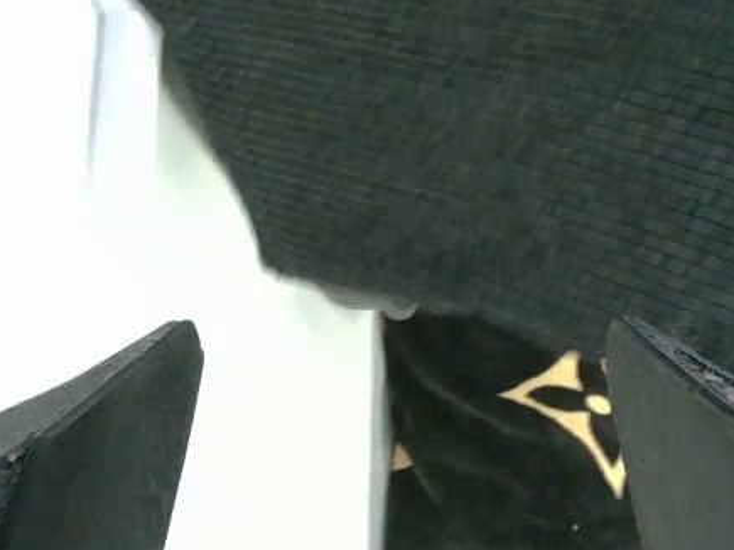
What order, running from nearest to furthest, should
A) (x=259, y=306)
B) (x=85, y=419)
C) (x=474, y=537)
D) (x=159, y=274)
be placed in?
(x=85, y=419) → (x=159, y=274) → (x=259, y=306) → (x=474, y=537)

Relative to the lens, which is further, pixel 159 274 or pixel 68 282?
pixel 159 274

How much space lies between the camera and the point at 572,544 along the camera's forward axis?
618mm

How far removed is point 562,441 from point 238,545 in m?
0.30

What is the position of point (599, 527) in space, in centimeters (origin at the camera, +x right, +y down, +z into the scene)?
(20.0, 21.6, 62.0)

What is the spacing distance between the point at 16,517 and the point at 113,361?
0.150 ft

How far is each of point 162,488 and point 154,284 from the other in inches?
12.93

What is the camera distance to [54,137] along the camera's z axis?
1.263 ft

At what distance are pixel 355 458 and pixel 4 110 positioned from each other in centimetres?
42.3

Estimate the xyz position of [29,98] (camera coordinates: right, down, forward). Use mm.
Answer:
(-170, -89, 374)

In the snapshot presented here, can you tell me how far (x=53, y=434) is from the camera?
0.307 ft

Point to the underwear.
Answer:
(566,75)

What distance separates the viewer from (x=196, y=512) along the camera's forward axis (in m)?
0.46

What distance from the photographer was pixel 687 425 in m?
0.10

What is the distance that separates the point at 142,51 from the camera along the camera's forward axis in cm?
42.7

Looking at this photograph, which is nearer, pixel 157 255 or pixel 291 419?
pixel 157 255

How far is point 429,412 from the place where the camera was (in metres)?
0.70

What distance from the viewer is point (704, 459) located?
0.10 m
